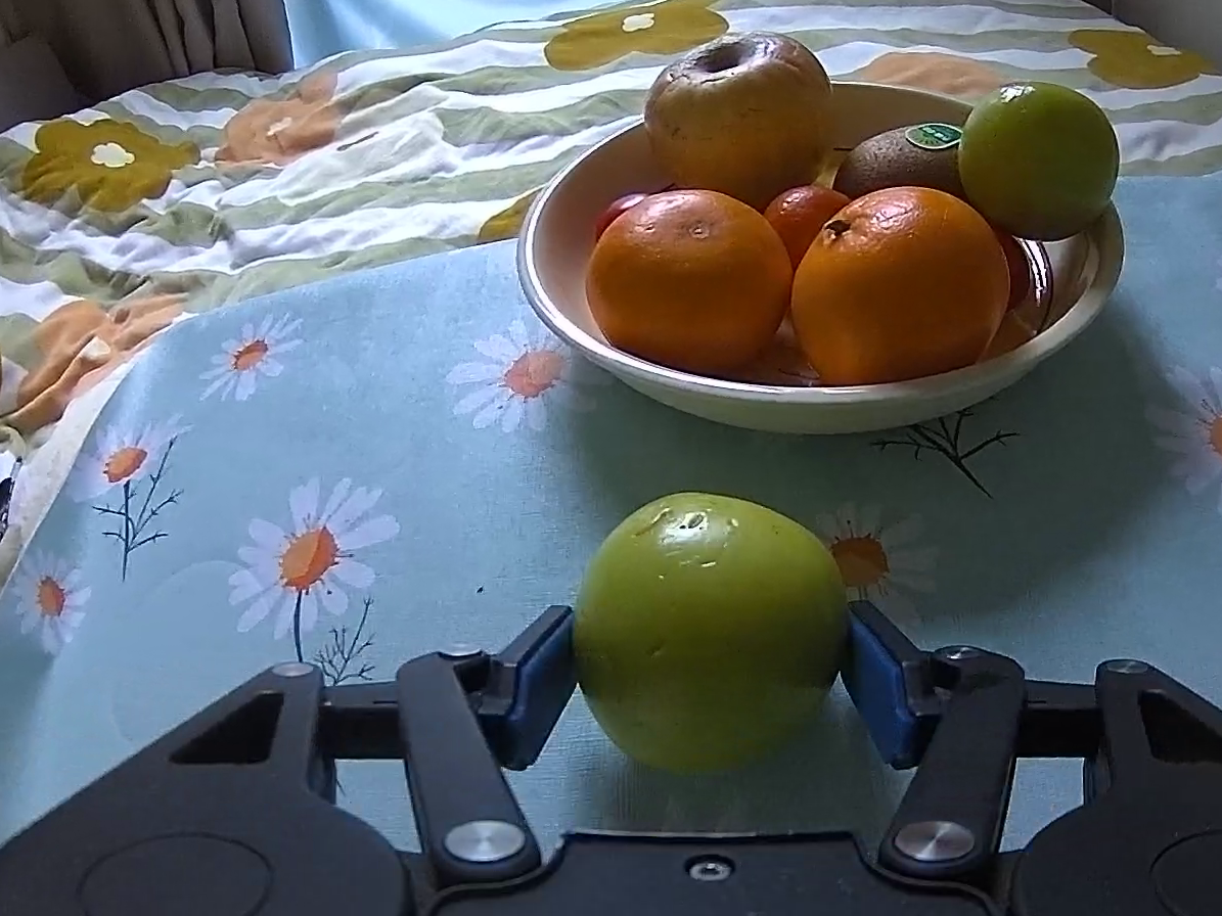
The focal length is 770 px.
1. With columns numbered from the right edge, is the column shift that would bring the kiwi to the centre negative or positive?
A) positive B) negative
A
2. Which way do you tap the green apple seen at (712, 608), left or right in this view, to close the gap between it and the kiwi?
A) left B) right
B
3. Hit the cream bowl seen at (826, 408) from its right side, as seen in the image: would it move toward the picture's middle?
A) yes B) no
A
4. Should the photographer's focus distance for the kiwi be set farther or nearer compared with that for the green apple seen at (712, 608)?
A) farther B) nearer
A
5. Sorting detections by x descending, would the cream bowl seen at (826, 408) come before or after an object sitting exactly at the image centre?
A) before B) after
A
